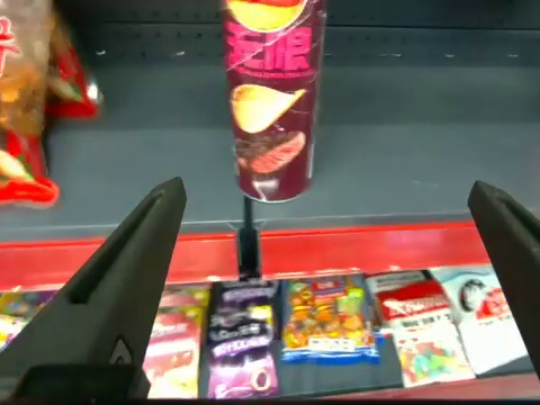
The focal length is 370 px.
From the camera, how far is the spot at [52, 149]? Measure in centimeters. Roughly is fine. approximately 36 cm
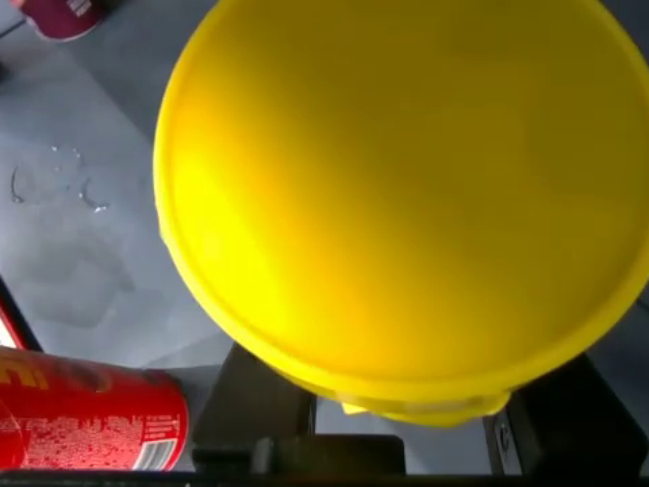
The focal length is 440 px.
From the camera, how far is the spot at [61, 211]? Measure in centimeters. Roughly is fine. approximately 34 cm
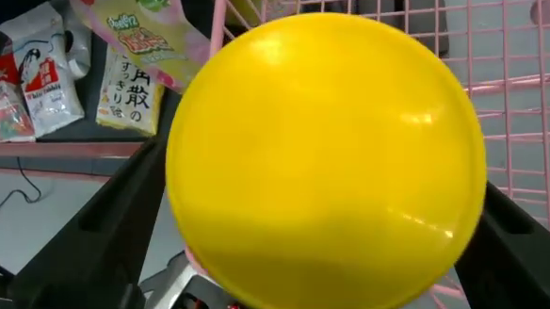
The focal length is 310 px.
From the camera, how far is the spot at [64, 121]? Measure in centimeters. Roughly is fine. approximately 56 cm
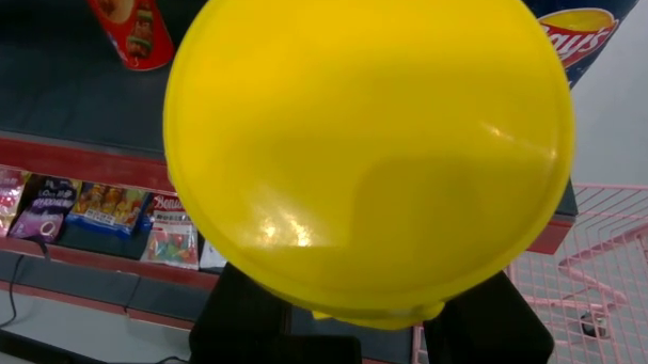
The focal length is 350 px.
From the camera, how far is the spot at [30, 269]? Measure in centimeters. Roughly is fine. approximately 116 cm
